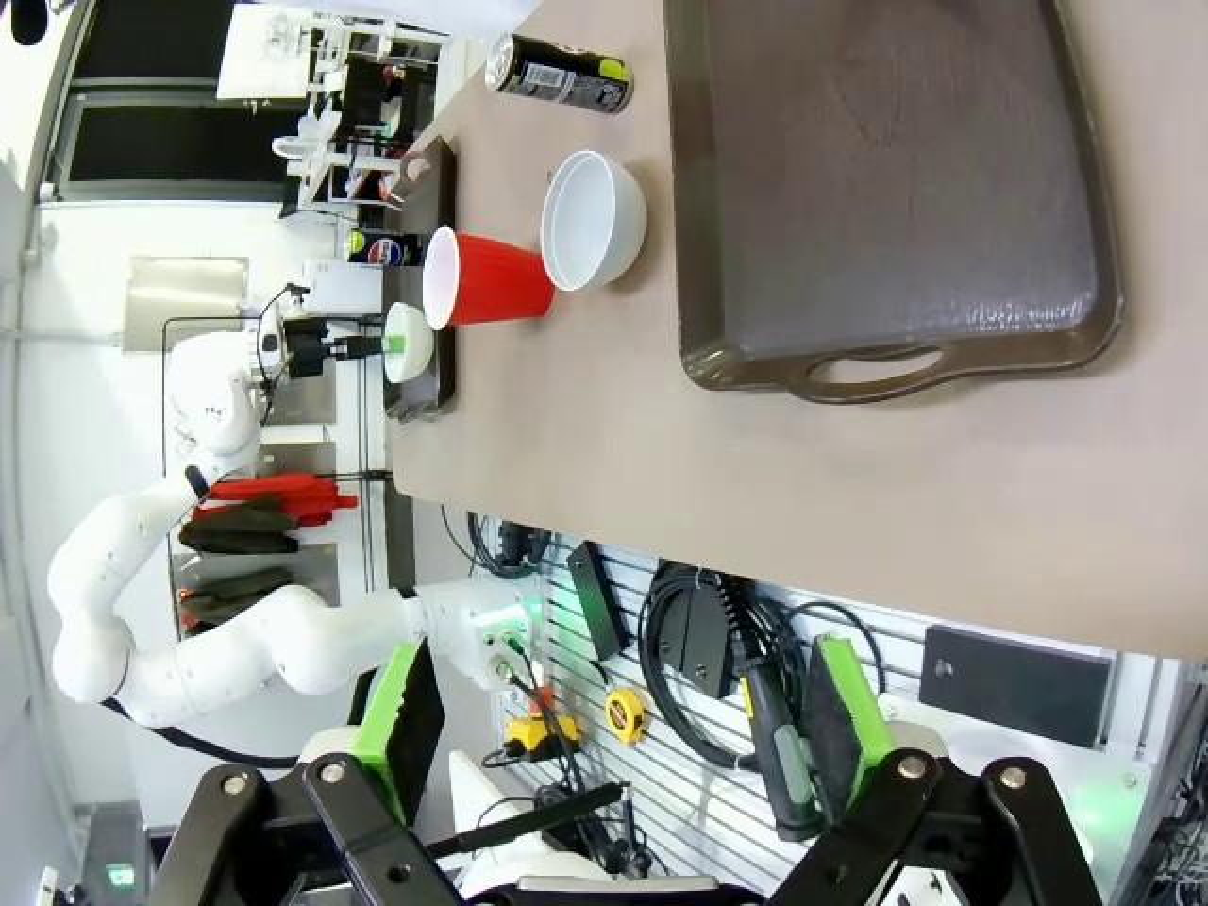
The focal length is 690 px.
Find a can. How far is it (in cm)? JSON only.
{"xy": [525, 67], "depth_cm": 46.9}
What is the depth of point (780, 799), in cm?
55.5
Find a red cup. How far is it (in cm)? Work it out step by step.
Pixel: (480, 282)
Endpoints: (481, 239), (491, 320)
Size in pixels = √((491 - 481)² + (320 - 239)²) = 82 px
Real size ≈ 7.6 cm
Distance = focal length · real size / size in pixels = 690 · 7.6 / 82 = 64.0 cm
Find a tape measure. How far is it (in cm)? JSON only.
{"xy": [623, 706], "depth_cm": 82.3}
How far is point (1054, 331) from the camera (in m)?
0.26
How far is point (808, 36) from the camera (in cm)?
35.8
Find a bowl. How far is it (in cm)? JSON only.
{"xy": [593, 218], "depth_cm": 56.8}
